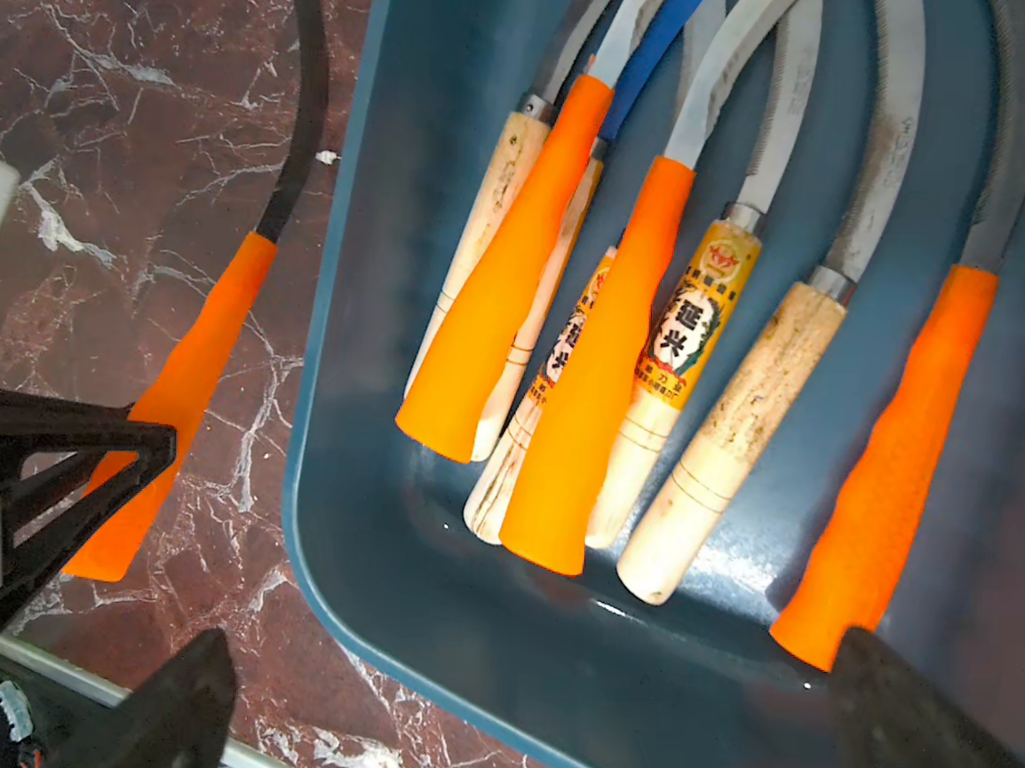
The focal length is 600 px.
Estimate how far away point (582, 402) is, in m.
0.217
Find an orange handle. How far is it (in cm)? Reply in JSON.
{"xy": [859, 557], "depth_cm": 21.5}
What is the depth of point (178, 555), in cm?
34.3
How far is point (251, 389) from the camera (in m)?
0.324
